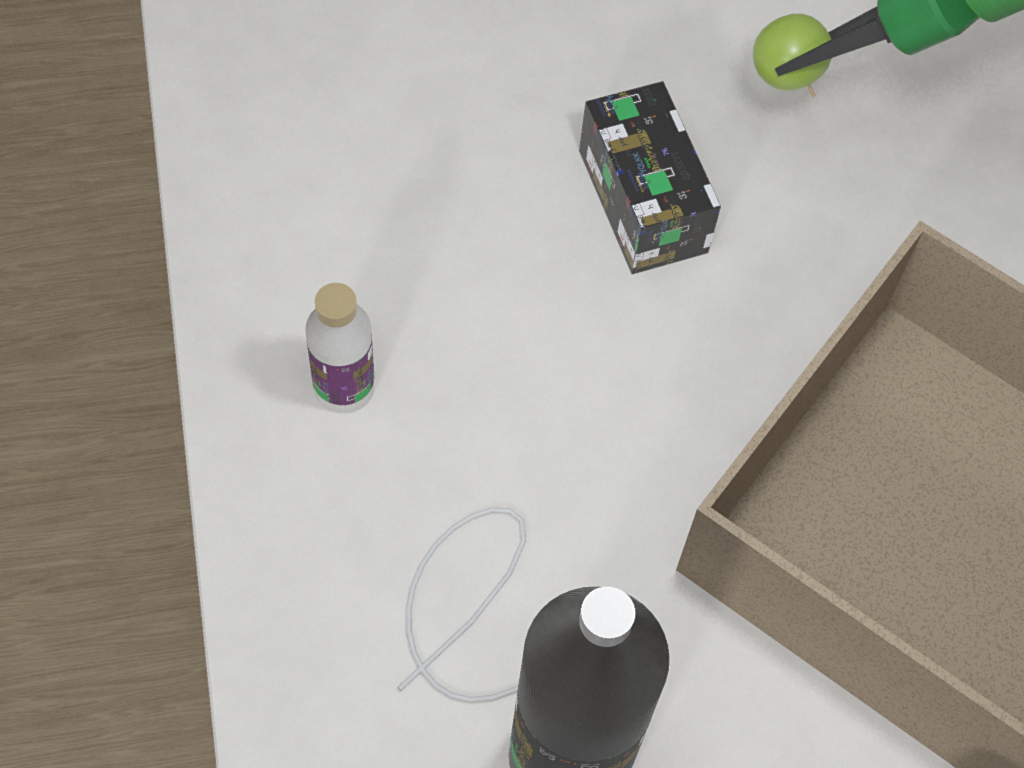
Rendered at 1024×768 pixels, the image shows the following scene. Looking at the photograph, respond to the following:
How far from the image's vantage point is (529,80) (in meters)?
1.535

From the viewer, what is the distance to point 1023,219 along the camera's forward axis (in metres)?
1.492

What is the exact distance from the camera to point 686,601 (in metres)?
1.328

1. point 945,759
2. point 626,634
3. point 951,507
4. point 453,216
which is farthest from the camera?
point 453,216

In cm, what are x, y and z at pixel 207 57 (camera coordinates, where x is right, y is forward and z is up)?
(-26.3, 153.3, 28.2)

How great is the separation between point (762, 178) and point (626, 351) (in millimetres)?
206

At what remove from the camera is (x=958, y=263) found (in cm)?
134.3

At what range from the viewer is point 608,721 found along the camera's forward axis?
1.042m

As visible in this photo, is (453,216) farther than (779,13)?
No

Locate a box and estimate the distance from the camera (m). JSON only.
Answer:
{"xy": [648, 177], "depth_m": 1.408}

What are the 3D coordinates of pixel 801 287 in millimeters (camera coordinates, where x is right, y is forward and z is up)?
(237, 1454, 79)

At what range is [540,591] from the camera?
1.327 m

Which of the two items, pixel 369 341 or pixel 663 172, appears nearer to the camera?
pixel 369 341

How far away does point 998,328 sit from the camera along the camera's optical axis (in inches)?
54.00

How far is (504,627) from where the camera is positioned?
51.70 inches

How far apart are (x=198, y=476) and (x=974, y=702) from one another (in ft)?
1.943

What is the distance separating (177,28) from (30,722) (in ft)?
3.080

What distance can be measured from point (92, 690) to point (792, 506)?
107.3 cm
